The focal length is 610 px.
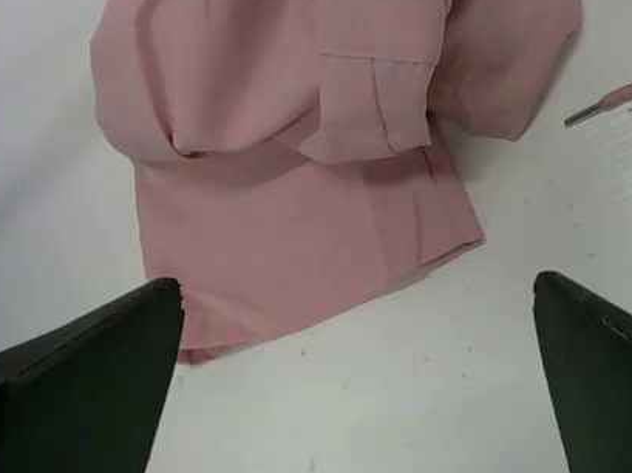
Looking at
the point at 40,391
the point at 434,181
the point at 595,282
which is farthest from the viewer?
the point at 434,181

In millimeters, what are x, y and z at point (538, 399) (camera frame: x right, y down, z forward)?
(95, 70, 257)

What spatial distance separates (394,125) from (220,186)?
6.77 inches

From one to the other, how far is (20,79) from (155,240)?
281 millimetres

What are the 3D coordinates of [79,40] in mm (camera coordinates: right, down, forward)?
(-201, -167, 534)

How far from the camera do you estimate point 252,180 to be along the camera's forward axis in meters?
0.372

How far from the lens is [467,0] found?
0.278 meters

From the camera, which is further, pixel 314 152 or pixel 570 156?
pixel 314 152

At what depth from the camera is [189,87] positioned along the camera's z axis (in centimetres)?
30.5

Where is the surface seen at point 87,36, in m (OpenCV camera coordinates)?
(-0.192, -0.169, 0.527)

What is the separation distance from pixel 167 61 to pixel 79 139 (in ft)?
0.808

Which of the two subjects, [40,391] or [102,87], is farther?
[102,87]

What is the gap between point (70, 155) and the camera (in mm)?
526

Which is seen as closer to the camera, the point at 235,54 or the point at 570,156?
the point at 570,156

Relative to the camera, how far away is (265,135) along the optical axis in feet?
1.030

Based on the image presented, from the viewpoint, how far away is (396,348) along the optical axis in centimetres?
30.6

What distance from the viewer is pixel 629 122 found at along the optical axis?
23.8 cm

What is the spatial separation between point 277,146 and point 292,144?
0.074 feet

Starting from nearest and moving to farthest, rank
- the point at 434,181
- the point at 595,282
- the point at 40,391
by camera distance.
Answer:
1. the point at 40,391
2. the point at 595,282
3. the point at 434,181

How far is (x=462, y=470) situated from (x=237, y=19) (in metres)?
0.235

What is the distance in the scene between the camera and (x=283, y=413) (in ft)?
1.153

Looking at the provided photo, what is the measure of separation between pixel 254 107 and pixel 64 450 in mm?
233

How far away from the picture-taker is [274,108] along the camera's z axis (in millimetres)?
308
